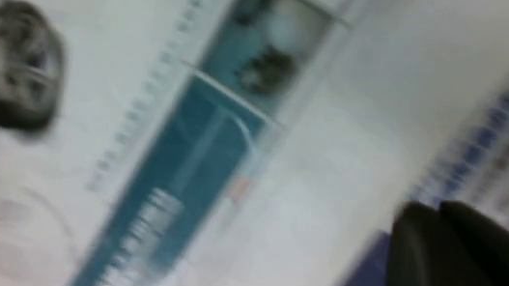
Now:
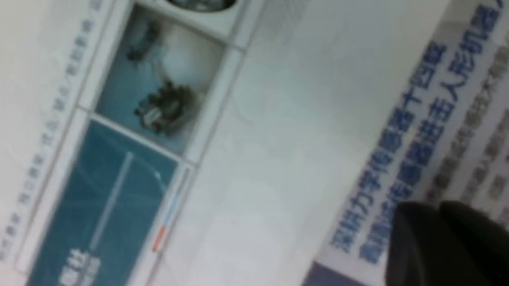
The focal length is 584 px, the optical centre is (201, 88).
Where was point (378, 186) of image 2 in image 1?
[445, 166]
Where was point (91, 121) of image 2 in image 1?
[194, 76]
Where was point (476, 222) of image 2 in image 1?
on the gripper
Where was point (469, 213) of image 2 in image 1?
on the gripper
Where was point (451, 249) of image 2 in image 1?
on the gripper
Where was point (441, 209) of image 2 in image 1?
on the gripper
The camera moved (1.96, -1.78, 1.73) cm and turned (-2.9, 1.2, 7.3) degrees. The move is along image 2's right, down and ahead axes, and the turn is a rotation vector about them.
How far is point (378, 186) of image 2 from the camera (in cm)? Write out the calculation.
Same point in image 1: (445, 166)
Lens distortion: small
With the camera's turn undone = (445, 166) rotated by (2.9, -1.2, -7.3) degrees = (436, 105)
Parallax in y = 105 - 186 = -81 px
Pixels from centre = 105 - 88 = 17 px
Depth = (focal length × move down - pixels from centre × move ahead) / parallax = (584 × (-1.78) - 17 × 1.73) / (-81) = (-1039.52 - 29.41) / (-81) = -1068.93 / (-81) = 13.2 cm
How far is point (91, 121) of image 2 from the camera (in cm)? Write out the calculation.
Same point in image 1: (194, 76)
Lens distortion: small
With the camera's turn undone = (194, 76) rotated by (2.9, -1.2, -7.3) degrees = (178, 48)
Parallax in x = 178 - 91 = 87 px
Pixels from centre = 178 - 201 = -23 px
Depth = (focal length × move right - pixels from centre × move ahead) / parallax = (584 × 1.96 - (-23) × 1.73) / 87 = (1144.64 - (-39.79)) / 87 = 1184.43 / 87 = 13.6 cm
